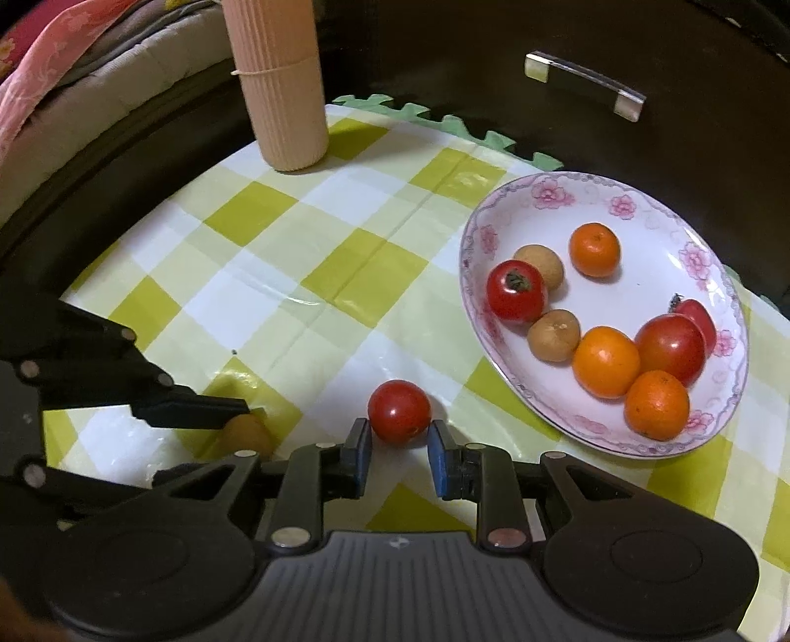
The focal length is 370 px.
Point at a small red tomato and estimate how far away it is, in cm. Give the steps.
Location: (517, 293)
Edges: (516, 260), (516, 321)
Apparent span = 321 - 260 = 61 px
Actual span ≈ 2.8 cm
Depth = focal length · actual span / apparent span = 370 · 2.8 / 61 = 17.0 cm
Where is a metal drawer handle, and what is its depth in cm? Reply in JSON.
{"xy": [626, 101], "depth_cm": 17.0}
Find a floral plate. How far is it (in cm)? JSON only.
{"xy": [665, 259], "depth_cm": 19.3}
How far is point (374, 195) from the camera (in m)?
0.247
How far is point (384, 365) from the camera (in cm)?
18.6
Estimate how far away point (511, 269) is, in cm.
15.8
